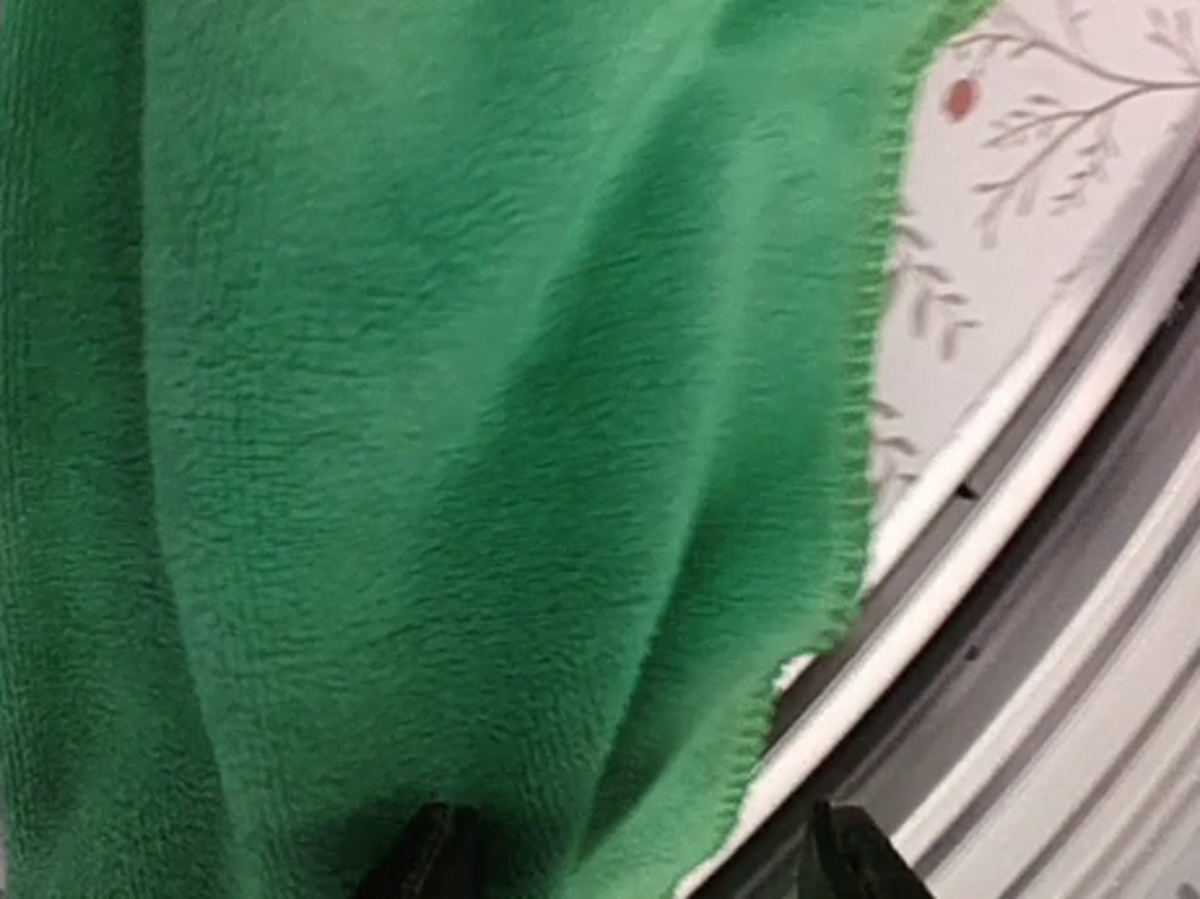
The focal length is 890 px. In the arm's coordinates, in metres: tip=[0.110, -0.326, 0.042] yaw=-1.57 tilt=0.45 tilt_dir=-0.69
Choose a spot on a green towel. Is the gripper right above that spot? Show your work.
Green towel: pixel (448, 128)
Spot straight below the gripper: (604, 776)
Offset right in the image ≈ -0.018 m
Offset up in the image ≈ 0.080 m
Image right, in the arm's axes = (cos(yaw), sin(yaw)) = (cos(-1.57), sin(-1.57)) = (0.001, -1.000)
Image up, in the arm's axes = (-sin(yaw), cos(yaw)) = (1.000, 0.001)
Move = offset right · image right + offset up · image up = -0.018 · (0.001, -1.000) + 0.080 · (1.000, 0.001) = (0.080, 0.018) m
Target = tip + move = (0.110, -0.326) + (0.080, 0.018) = (0.190, -0.308) m
Length of the move = √(0.080² + 0.018²) = 0.082 m
Lined up (within 0.02 m)? 0.082 ≥ 0.02, so no
